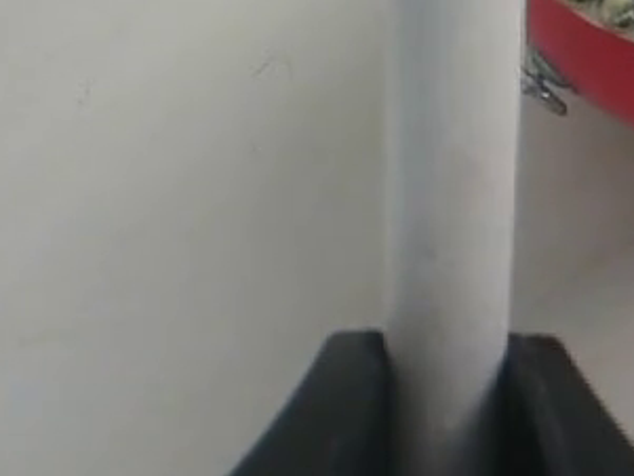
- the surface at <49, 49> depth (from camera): 40.1 centimeters.
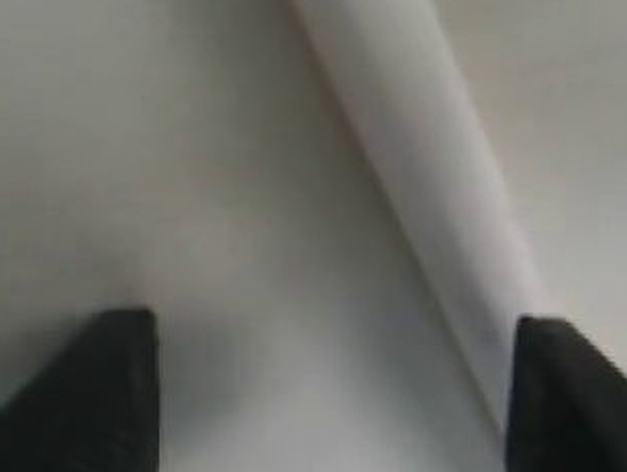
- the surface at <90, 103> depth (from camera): 10.5 centimeters.
